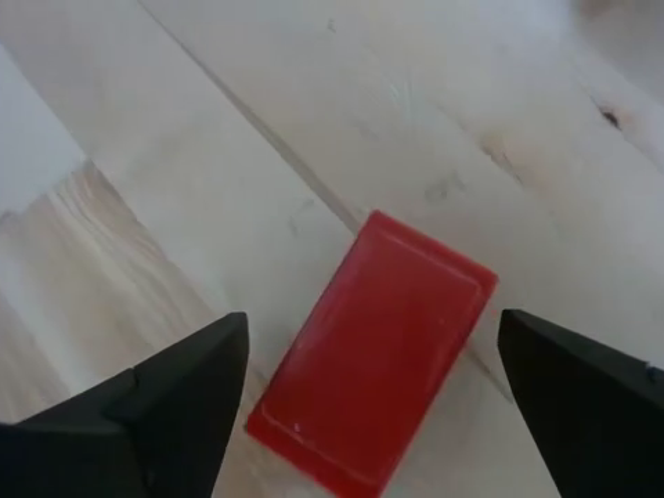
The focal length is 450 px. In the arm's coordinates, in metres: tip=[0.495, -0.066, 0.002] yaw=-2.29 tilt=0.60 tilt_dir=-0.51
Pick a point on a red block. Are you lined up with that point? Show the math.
Red block: pixel (343, 403)
Going straight down, the gripper lands at: (380, 331)
Offset right in the image ≈ -0.008 m
Offset up in the image ≈ -0.016 m
Image right, in the arm's axes = (cos(yaw), sin(yaw)) = (cos(-2.29), sin(-2.29)) = (-0.659, -0.752)
Image up, in the arm's axes = (-sin(yaw), cos(yaw)) = (0.752, -0.659)
Move = offset right × image right + offset up × image up = -0.008 × (-0.659, -0.752) + (-0.016) × (0.752, -0.659) = (-0.007, 0.017) m
Target = tip + move = (0.495, -0.066) + (-0.007, 0.017) = (0.488, -0.049) m
Length of the move = √((-0.007)² + 0.017²) = 0.018 m
Lined up (within 0.02 m)? 0.018 < 0.02, so yes
